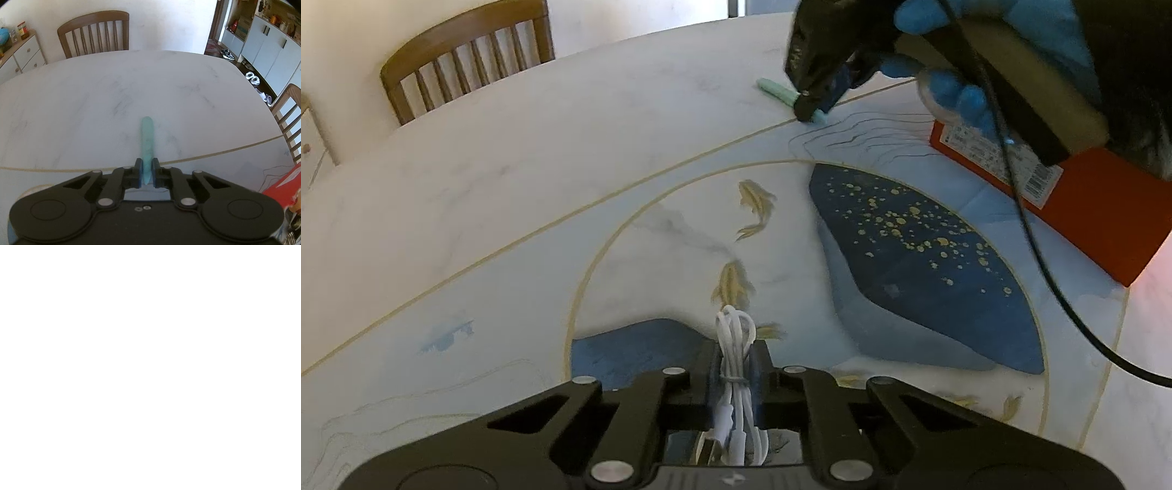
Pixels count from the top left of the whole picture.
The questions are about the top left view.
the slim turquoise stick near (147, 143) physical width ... 14 mm
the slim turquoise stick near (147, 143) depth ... 176 mm
